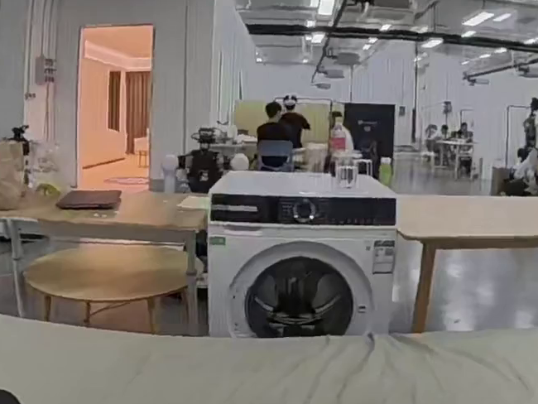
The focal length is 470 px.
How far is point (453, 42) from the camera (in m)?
7.418
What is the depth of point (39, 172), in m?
1.769
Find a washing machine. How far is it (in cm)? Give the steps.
Position in the image: (297, 246)
Endpoints: (209, 252), (394, 258)
Size in the image = √((394 - 209)² + (258 - 252)²) = 185 px
True size ≈ 57.0 cm
Depth = focal length × true size / size in the image = 470 × 57.0 / 185 = 144.8 cm
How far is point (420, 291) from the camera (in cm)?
146.6
